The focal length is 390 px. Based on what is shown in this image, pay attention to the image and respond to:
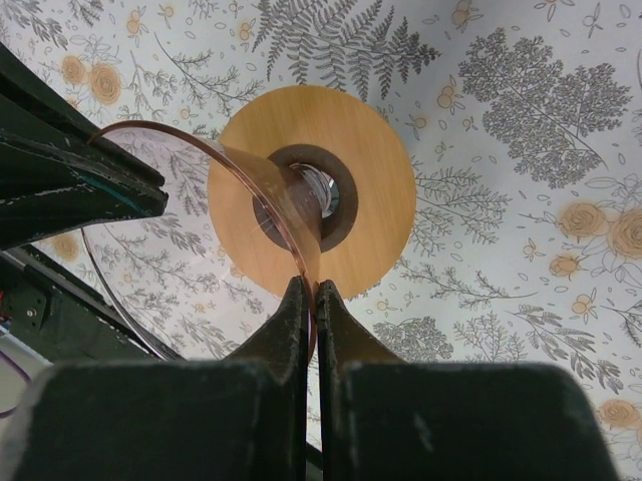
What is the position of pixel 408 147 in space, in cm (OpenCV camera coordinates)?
(7.5, -7.9, 32.7)

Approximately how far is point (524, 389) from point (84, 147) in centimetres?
14.5

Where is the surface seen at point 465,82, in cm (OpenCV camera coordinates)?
(11.4, -12.3, 30.2)

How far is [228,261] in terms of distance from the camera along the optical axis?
0.688 ft

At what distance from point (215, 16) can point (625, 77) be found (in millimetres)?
326

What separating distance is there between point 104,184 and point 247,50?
250 mm

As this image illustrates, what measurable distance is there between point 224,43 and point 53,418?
14.83 inches

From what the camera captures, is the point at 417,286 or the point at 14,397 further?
the point at 14,397

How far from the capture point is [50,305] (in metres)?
0.50

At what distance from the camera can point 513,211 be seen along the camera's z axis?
1.042 ft

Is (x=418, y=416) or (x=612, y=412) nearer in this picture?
(x=418, y=416)

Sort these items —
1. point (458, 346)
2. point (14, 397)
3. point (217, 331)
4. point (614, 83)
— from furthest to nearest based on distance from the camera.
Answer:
point (14, 397)
point (458, 346)
point (614, 83)
point (217, 331)

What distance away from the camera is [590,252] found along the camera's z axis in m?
0.31

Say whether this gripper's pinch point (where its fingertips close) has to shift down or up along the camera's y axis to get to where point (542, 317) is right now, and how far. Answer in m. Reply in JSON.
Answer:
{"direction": "down", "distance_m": 0.047}

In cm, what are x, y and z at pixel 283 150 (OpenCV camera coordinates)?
(-1.9, -4.8, 20.9)

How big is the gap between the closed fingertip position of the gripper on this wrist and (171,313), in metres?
0.08

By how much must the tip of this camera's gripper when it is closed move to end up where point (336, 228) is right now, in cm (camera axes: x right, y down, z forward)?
(1.1, -2.5, 6.3)

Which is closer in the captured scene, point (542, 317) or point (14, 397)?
point (542, 317)

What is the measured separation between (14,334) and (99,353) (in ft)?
0.47

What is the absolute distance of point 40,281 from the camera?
49.3cm

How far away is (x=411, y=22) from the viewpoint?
0.991 ft

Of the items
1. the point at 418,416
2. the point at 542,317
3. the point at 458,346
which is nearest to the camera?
the point at 418,416

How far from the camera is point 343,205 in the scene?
8.22 inches

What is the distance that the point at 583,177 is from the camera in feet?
0.97

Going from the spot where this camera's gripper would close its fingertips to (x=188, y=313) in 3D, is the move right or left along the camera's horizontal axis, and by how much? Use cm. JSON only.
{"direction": "left", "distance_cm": 6.2}

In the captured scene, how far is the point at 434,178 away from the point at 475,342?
15.3 cm

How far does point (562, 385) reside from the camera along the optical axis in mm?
33
